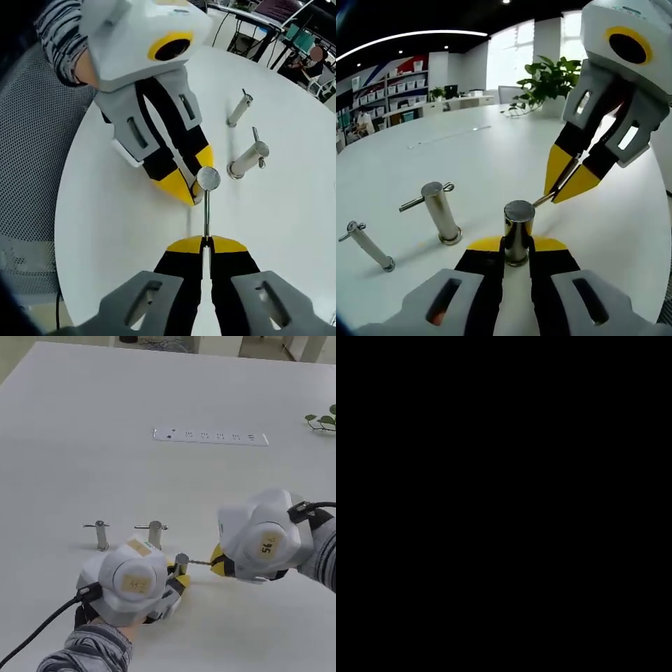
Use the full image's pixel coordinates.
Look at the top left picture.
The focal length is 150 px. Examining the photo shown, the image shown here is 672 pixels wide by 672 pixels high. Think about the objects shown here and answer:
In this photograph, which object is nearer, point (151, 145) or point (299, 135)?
point (151, 145)

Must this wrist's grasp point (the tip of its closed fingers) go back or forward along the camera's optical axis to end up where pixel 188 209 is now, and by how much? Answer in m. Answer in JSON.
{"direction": "forward", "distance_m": 0.042}

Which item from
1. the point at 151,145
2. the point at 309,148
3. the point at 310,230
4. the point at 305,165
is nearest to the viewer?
the point at 151,145

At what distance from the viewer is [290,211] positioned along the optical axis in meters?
0.165

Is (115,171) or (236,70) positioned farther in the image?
(236,70)

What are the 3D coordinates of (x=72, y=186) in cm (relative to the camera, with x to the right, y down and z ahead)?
(-12.6, 2.2, 16.3)

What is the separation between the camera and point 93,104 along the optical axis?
215 millimetres

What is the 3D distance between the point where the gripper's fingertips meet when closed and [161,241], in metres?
0.050

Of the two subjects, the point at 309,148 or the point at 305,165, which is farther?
the point at 309,148

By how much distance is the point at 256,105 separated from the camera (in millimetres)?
247

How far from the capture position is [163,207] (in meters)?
0.162

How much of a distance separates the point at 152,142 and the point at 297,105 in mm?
464

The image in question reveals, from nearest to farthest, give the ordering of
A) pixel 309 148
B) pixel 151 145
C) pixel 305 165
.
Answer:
pixel 151 145 < pixel 305 165 < pixel 309 148

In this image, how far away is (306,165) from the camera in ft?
0.659

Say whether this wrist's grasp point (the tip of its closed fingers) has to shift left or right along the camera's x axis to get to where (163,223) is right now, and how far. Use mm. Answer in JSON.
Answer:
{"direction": "left", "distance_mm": 36}

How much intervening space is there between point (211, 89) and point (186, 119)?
0.175 metres

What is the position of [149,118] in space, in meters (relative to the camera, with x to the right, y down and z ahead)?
(-0.016, -0.039, 0.113)

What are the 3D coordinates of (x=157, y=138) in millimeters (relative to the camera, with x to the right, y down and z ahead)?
(-8, -23, 115)

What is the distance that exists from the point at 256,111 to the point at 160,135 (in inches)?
9.11

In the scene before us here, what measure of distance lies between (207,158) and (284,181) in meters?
0.157

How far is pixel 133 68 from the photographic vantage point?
73mm

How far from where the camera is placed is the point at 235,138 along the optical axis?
0.206 m

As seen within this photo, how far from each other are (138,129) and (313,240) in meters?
0.321

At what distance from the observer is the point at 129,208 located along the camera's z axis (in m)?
0.159

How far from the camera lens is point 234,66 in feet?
1.016

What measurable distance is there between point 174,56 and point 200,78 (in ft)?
0.760

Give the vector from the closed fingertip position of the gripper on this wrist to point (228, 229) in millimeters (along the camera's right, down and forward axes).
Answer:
(40, 9, 34)
